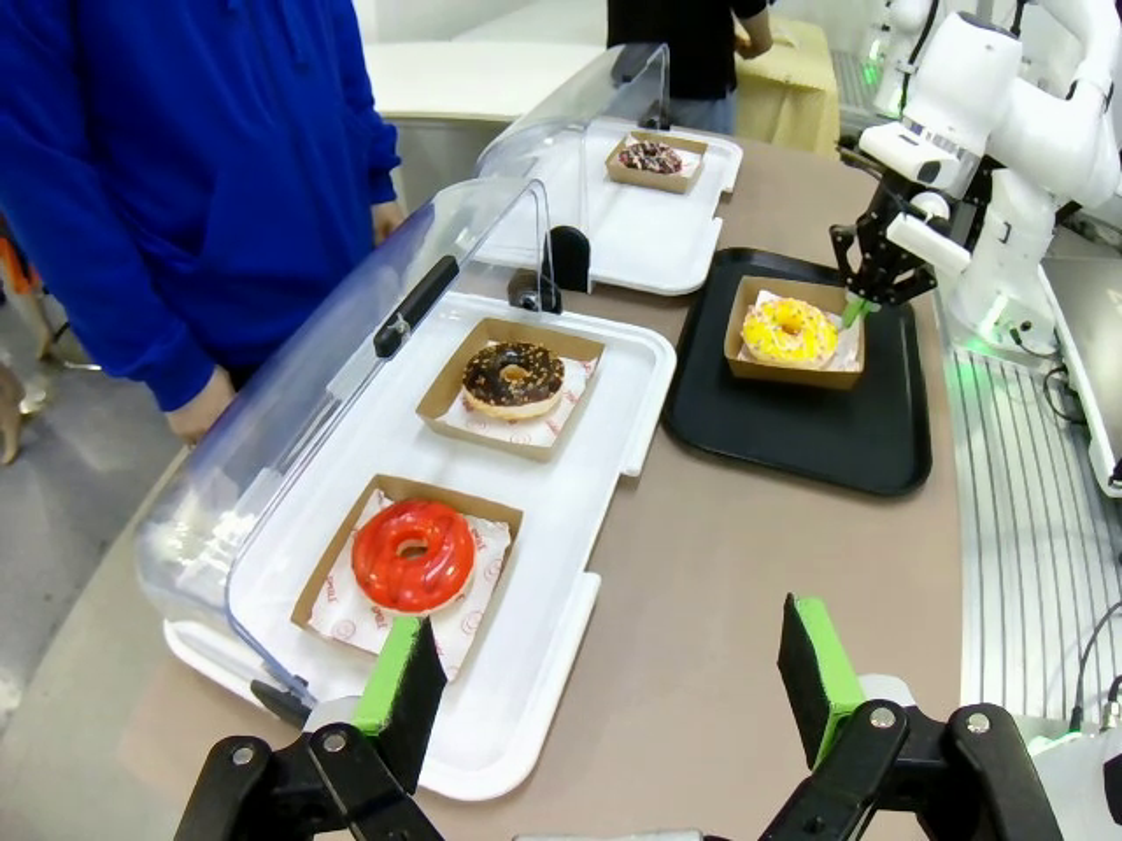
- Hey, quick question: would the dark sprinkled donut near (509,372) be too wide for the gripper if the fingers open to 5.5 centimetres?
- yes
- When the yellow-iced donut near (789,332) is moved to the red donut near (414,552), does it go right or left in the photo?
- left
- With respect to the dark sprinkled donut near (509,372), is the black tray near (863,438) on the right or the left as seen in the photo?
- right
- To drag the red donut near (414,552) across to the yellow-iced donut near (789,332), does it go up or down in the image?
- up
- If the dark sprinkled donut near (509,372) were slid to the red donut near (414,552), which way would it move in the image, down or up?
- down
